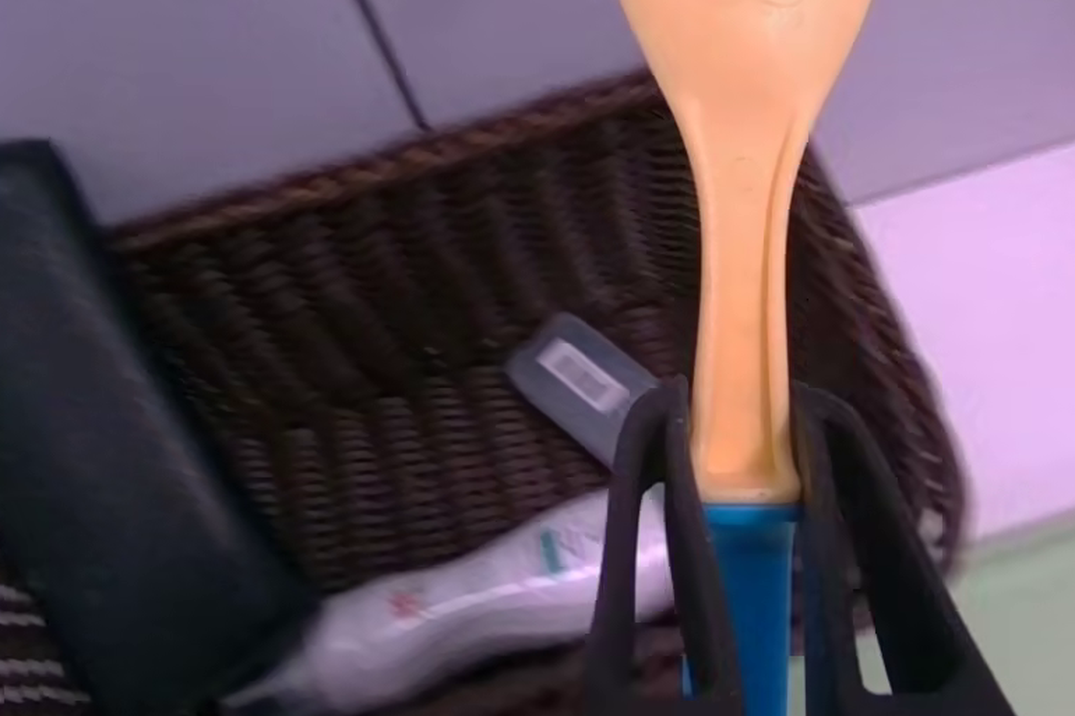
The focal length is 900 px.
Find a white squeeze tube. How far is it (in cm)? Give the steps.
Pixel: (451, 627)
Endpoints: (403, 573), (445, 676)
Size in the image = √((445 − 403)² + (676 − 573)²) = 111 px
True size ≈ 3.5 cm
Depth = focal length × true size ÷ size in the image = 900 × 3.5 ÷ 111 = 28.4 cm
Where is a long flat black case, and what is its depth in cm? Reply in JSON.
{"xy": [45, 431], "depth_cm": 25.7}
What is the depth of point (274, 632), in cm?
26.9
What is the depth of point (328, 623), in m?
0.277
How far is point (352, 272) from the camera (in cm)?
31.7
